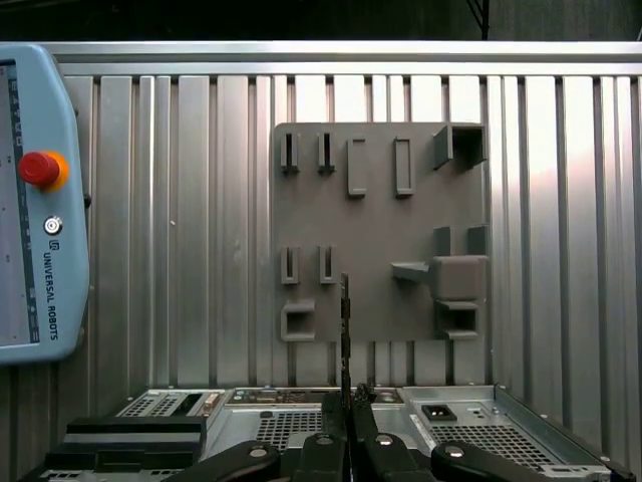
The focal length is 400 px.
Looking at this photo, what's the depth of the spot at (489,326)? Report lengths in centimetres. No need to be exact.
The camera is 40 centimetres from the spot at (489,326).
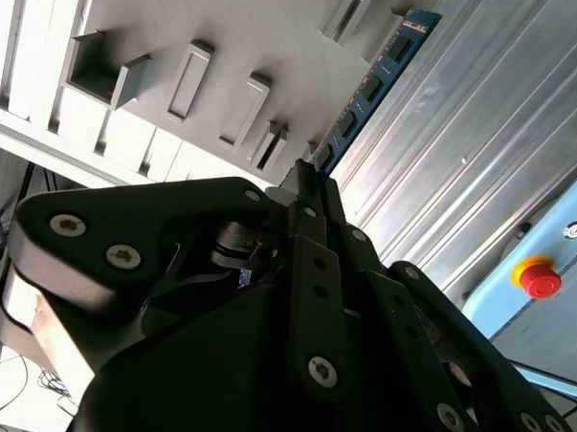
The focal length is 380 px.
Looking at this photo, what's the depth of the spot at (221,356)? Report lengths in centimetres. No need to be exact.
The camera is 7 centimetres from the spot at (221,356).
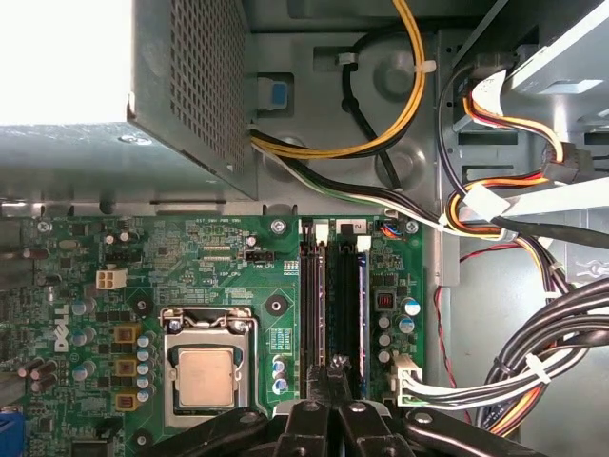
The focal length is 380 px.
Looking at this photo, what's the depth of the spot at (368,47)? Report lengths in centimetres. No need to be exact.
The camera is 22 centimetres from the spot at (368,47).
